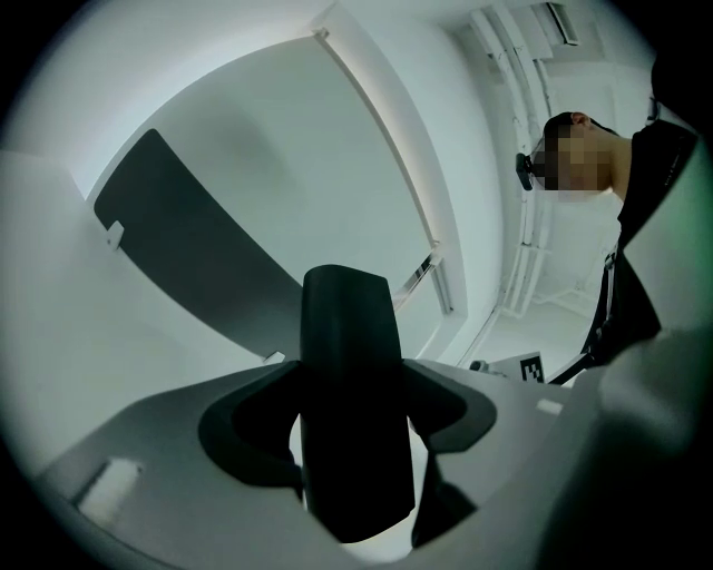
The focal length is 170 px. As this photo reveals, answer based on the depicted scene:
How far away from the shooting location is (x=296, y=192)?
50.8cm

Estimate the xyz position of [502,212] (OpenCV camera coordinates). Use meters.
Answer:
(1.531, -0.738, 1.339)

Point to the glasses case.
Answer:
[347,401]

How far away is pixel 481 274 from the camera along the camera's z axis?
1.343 meters

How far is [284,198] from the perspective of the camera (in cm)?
49.6

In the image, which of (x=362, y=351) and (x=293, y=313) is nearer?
(x=362, y=351)

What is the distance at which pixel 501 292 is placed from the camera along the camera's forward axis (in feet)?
7.316

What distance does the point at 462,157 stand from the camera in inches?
28.28

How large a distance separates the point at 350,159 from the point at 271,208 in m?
0.356

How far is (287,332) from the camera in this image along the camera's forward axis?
45.1 centimetres

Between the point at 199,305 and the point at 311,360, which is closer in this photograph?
the point at 311,360

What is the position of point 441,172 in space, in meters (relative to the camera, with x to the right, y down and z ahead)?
(0.402, -0.520, 0.652)

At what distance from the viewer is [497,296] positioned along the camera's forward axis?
86.87 inches

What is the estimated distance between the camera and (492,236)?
1286 millimetres

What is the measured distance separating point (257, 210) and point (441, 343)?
1.665 metres

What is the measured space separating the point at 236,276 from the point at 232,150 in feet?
1.301

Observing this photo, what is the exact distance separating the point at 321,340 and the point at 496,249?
2057mm

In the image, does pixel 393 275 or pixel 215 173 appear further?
pixel 393 275
